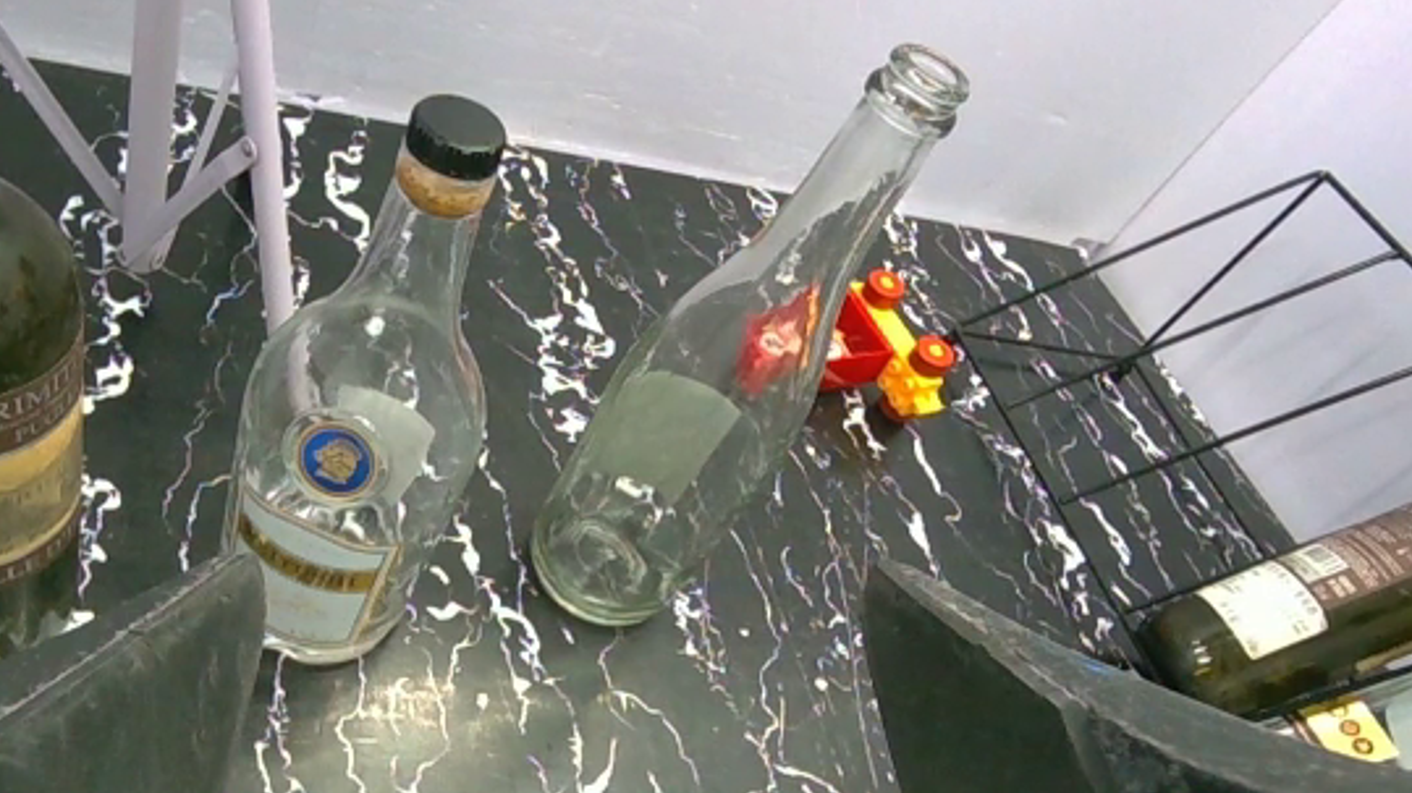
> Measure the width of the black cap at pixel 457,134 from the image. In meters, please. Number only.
0.027
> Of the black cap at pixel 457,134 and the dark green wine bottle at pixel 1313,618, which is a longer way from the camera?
dark green wine bottle
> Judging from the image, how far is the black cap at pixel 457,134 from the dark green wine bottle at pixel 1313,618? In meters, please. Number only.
0.544
